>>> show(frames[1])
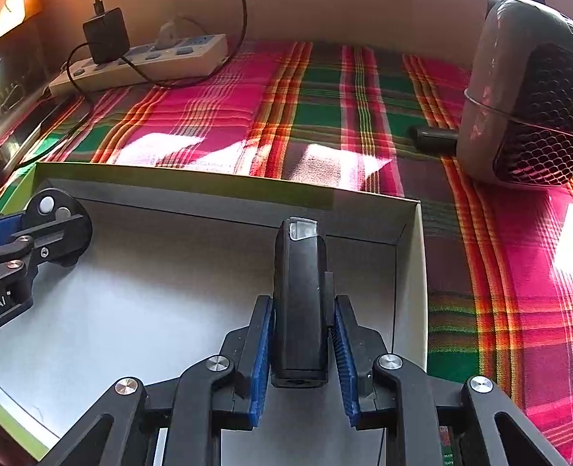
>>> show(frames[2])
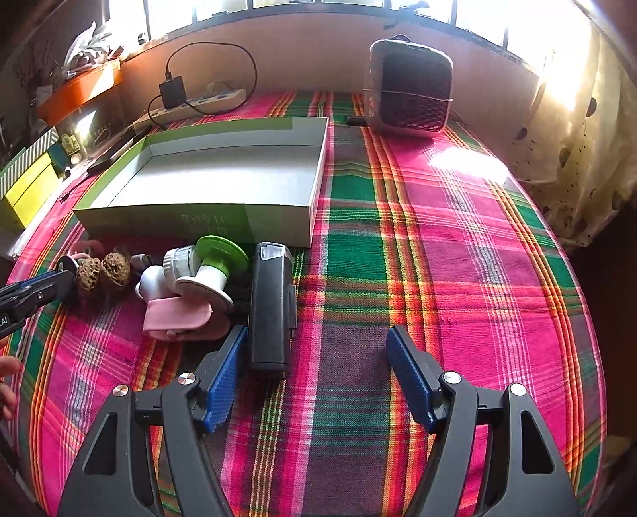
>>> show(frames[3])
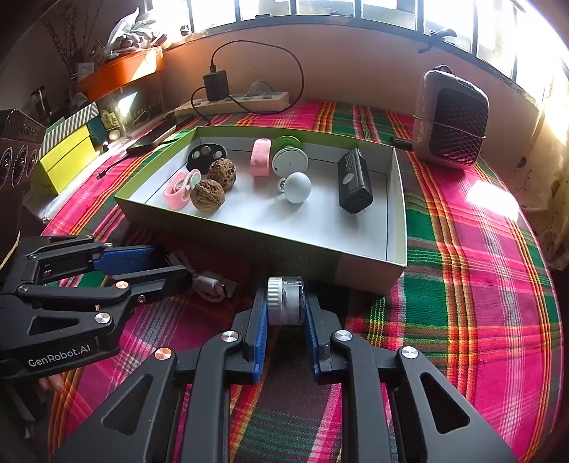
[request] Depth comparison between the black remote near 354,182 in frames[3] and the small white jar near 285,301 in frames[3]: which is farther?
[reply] The black remote, it's more distant.
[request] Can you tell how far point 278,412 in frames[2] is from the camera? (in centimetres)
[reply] I'd estimate 10.0 cm.
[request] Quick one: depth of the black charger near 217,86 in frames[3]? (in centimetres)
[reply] I'd say 36.4 cm.
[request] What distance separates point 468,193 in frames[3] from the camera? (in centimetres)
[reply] It's roughly 20.1 cm from the lens.
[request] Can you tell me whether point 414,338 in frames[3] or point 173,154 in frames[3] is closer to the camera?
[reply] Point 414,338 in frames[3] is closer.
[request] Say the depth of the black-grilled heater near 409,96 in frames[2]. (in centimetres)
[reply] 22.3 cm.
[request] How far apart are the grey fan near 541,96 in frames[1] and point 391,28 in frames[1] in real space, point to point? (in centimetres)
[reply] Around 26.6 cm, point to point.
